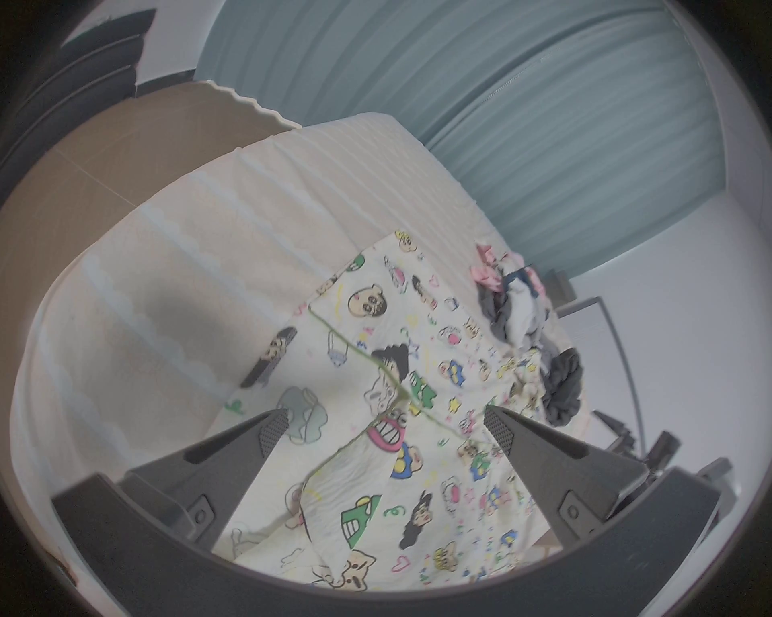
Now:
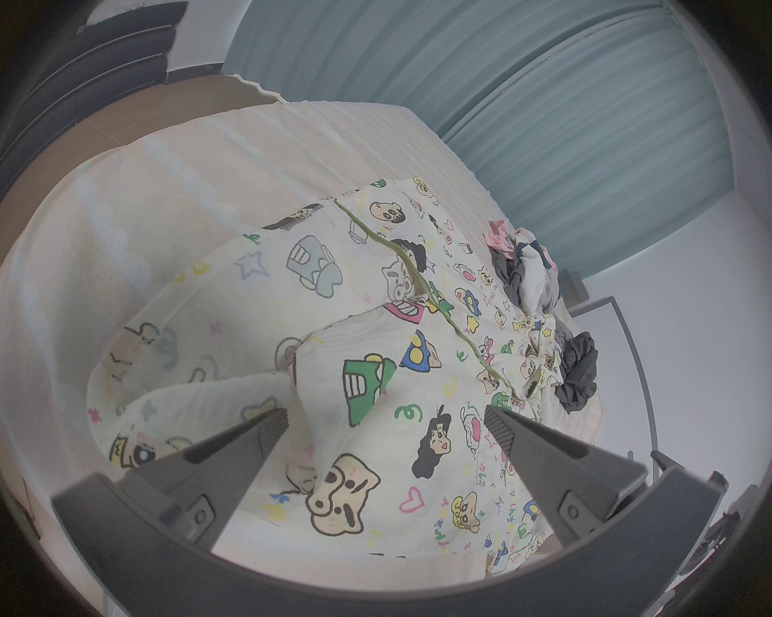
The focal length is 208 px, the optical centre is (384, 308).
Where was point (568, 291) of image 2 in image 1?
[555, 289]
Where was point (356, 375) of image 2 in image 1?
[351, 521]
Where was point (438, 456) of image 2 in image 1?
[421, 526]
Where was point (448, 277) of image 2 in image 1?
[432, 354]
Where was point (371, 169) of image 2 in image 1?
[347, 239]
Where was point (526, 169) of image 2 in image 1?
[514, 173]
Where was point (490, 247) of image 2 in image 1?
[477, 283]
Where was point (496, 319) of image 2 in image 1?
[480, 377]
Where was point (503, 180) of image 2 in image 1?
[489, 186]
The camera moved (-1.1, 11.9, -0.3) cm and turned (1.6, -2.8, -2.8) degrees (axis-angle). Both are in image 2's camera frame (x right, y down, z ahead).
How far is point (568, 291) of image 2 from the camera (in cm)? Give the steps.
In image 1: (555, 289)
Lens distortion: too large to triangulate
Depth by eye ~ 148.5 cm
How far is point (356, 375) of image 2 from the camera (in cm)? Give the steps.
In image 1: (351, 521)
Lens distortion: too large to triangulate
Depth by eye ~ 10.9 cm
